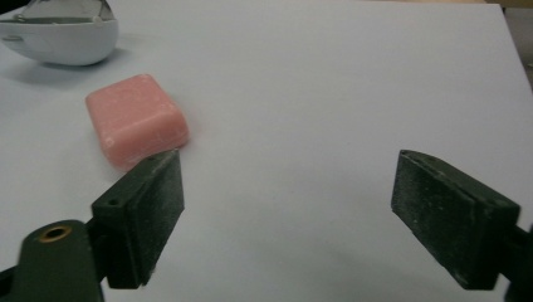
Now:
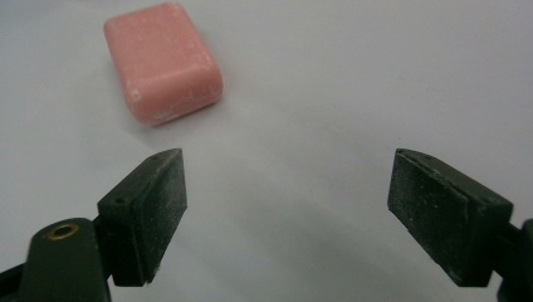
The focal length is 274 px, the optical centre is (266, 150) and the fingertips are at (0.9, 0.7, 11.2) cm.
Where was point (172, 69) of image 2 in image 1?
[141, 118]
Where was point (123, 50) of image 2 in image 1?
[100, 111]
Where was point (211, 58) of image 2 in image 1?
[174, 106]
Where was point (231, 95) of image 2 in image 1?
[199, 138]
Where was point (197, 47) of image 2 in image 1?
[162, 99]
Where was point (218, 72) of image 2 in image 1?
[181, 115]
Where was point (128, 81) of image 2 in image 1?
[103, 132]
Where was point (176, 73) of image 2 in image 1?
[144, 120]
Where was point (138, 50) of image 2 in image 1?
[113, 109]
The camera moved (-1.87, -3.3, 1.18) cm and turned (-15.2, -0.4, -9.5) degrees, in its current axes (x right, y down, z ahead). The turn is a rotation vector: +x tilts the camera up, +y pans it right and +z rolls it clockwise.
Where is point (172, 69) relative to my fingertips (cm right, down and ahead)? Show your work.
Match in image 1: (141, 118)
Lens distortion: small
With the camera's turn undone = (141, 118) rotated by (15.2, 0.4, 9.5) degrees = (147, 18)
Shift in y = 18 - 69 = -51 px
Pixels from centre = 18 - 150 = -132 px
Depth = (focal length * move down - pixels from centre * move ahead) / shift = (274 * (-3.3) - (-132) * 1.18) / (-51) = (-904.2 - (-155.76)) / (-51) = -748.44 / (-51) = 14.7 cm
Right of the camera = (x - centre x) * depth / focal length = (172 - 266) * 14.7 / 274 = -5.0 cm
Down from the camera = (y - centre y) * depth / focal length = (69 - 150) * 14.7 / 274 = -4.3 cm
From the fingertips = (right, down, depth) - fingertips = (-5.0, -4.3, 14.7) - (0.9, 0.7, 11.2) = (-5.9, -5.0, 3.5) cm
Between the fingers? no
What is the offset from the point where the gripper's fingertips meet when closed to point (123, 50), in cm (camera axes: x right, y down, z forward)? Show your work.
Match in image 1: (100, 111)
Lens distortion: small
With the camera's turn undone = (100, 111) rotated by (15.2, 0.4, 9.5) degrees = (103, 2)
Shift in y = 2 - 50 = -48 px
Pixels from centre = 2 - 150 = -148 px
Depth = (focal length * move down - pixels from centre * move ahead) / shift = (274 * (-3.3) - (-148) * 1.18) / (-48) = (-904.2 - (-174.64)) / (-48) = -729.56 / (-48) = 15.2 cm
Right of the camera = (x - centre x) * depth / focal length = (123 - 266) * 15.2 / 274 = -7.9 cm
Down from the camera = (y - centre y) * depth / focal length = (50 - 150) * 15.2 / 274 = -5.5 cm
From the fingertips = (right, down, depth) - fingertips = (-7.9, -5.5, 15.2) - (0.9, 0.7, 11.2) = (-8.8, -6.2, 4.0) cm
Between the fingers? no
